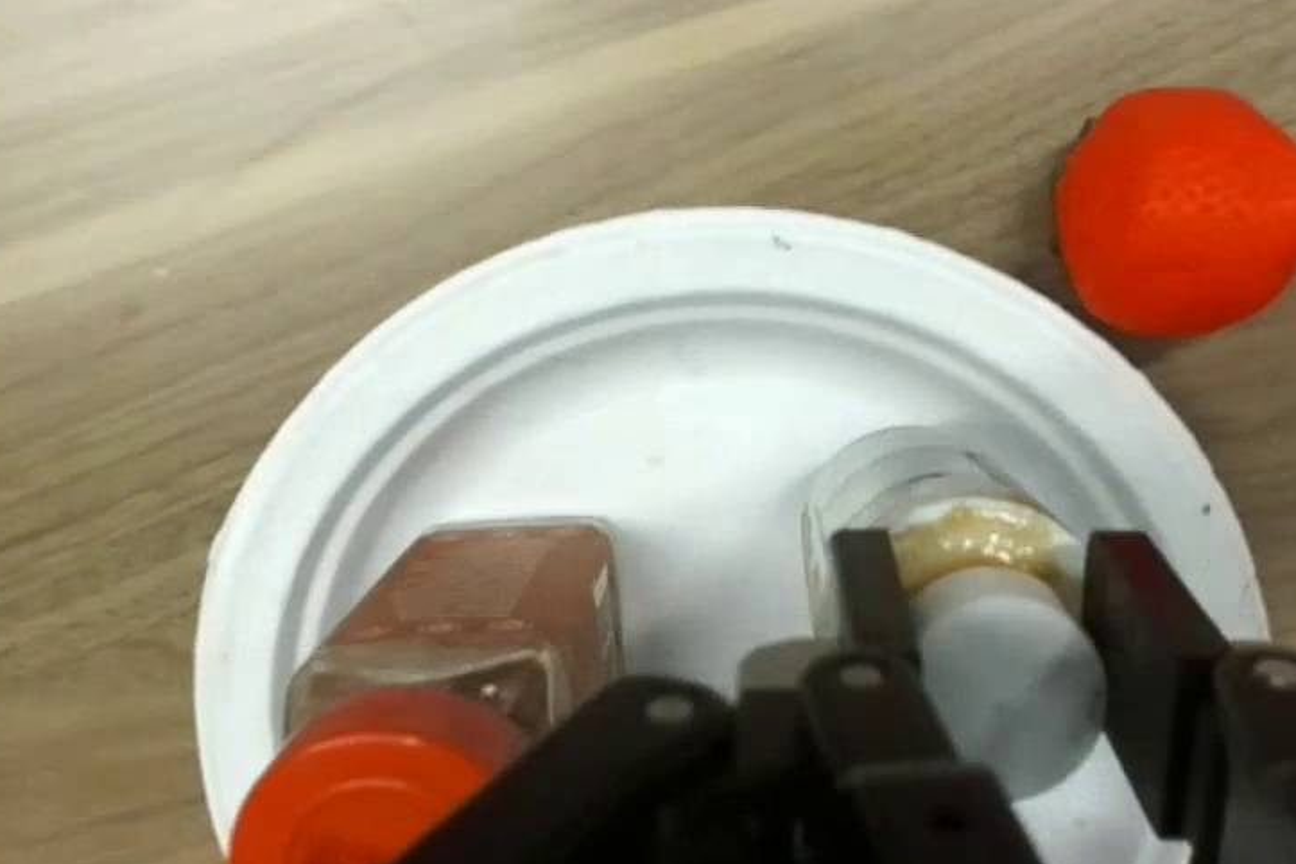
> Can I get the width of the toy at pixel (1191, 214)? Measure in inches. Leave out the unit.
1.7
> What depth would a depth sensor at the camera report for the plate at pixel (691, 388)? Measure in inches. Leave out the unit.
10.6
